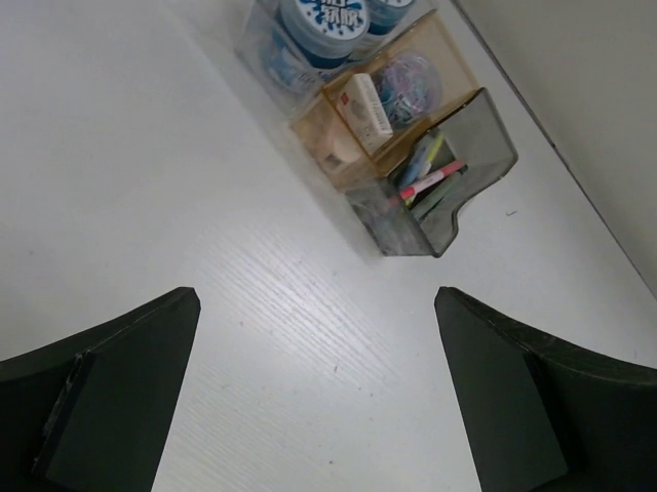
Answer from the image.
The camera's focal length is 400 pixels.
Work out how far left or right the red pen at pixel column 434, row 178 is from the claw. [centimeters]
Roughly 10.8 centimeters to the right.
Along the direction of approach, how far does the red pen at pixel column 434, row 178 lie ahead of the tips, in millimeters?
Still 223 millimeters.
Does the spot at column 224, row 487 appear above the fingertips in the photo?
No.
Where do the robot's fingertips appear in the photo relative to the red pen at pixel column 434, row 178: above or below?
In the photo, the robot's fingertips are below the red pen at pixel column 434, row 178.
